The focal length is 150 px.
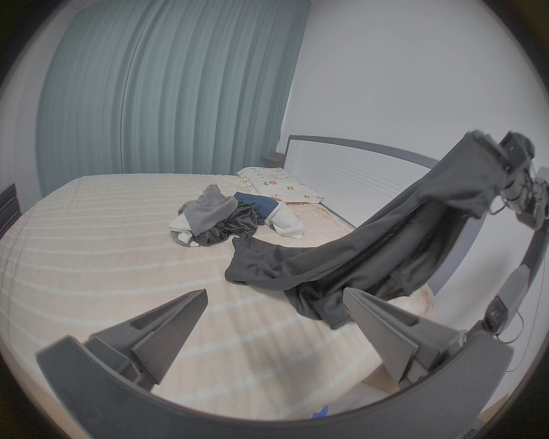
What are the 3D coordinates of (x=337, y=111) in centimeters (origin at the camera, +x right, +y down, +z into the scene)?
(41.5, -70.9, 79.3)

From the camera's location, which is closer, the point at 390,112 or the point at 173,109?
the point at 390,112

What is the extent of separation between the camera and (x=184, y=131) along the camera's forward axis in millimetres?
1192

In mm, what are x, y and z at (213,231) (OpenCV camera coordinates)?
(-185, 36, 434)

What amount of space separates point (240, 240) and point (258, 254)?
3.31 inches

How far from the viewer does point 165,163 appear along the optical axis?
4.136 ft

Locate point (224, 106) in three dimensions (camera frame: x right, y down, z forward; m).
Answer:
(-0.491, -1.126, 1.215)

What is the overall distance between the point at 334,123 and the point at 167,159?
1544mm

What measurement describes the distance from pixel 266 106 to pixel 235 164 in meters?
0.74

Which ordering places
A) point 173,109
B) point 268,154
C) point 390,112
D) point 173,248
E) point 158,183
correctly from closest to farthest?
1. point 173,248
2. point 390,112
3. point 158,183
4. point 173,109
5. point 268,154

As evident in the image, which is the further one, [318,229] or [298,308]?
[318,229]

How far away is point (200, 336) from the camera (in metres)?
0.21

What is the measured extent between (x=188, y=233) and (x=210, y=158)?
50.89 inches

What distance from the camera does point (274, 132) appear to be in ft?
5.11

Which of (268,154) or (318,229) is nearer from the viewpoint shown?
(318,229)

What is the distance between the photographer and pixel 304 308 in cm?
29.5

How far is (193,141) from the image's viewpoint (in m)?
1.27

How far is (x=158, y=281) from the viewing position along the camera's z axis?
0.929 feet

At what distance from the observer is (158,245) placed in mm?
376

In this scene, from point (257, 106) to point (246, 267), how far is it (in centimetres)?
164.8

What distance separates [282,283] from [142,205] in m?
0.71

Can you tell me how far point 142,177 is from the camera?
868 millimetres

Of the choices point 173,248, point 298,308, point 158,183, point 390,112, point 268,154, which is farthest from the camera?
point 268,154
